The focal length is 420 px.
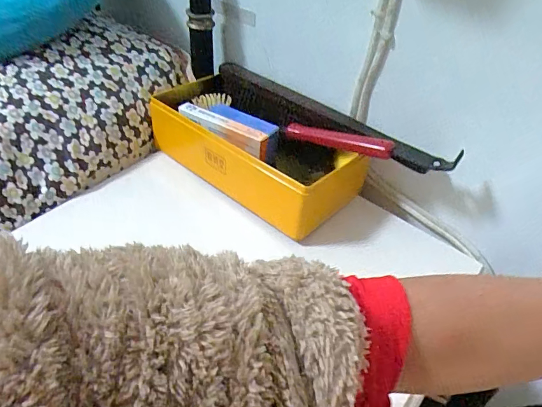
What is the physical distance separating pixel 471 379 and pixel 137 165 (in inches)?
20.54

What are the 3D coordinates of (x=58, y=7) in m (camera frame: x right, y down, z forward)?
(-0.319, -0.296, 0.629)

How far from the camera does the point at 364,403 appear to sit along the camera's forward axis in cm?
22.1

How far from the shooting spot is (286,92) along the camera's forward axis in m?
0.60

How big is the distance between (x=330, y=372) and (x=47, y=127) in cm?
51.1

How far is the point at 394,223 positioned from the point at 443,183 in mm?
82

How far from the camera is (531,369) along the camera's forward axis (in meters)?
0.23

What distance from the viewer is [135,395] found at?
6.00 inches

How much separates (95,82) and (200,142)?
0.564 feet

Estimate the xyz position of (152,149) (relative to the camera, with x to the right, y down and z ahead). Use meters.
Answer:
(-0.182, -0.084, 0.642)

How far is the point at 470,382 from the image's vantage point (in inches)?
9.21

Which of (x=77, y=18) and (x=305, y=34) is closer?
(x=77, y=18)

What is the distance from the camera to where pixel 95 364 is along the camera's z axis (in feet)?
0.49

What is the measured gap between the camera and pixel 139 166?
0.62 m

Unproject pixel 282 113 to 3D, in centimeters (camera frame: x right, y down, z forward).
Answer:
(1.7, -13.6, 63.1)

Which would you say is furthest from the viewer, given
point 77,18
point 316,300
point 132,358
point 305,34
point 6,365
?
point 305,34

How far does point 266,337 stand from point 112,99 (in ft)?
1.69

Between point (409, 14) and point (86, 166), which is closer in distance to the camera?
point (409, 14)

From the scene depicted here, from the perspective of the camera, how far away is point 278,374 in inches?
6.95

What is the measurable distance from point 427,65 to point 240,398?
18.34 inches

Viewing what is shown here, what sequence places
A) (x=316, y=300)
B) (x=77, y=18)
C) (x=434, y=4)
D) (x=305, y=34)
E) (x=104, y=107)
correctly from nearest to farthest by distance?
(x=316, y=300) → (x=434, y=4) → (x=104, y=107) → (x=77, y=18) → (x=305, y=34)

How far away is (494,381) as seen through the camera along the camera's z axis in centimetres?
23.5
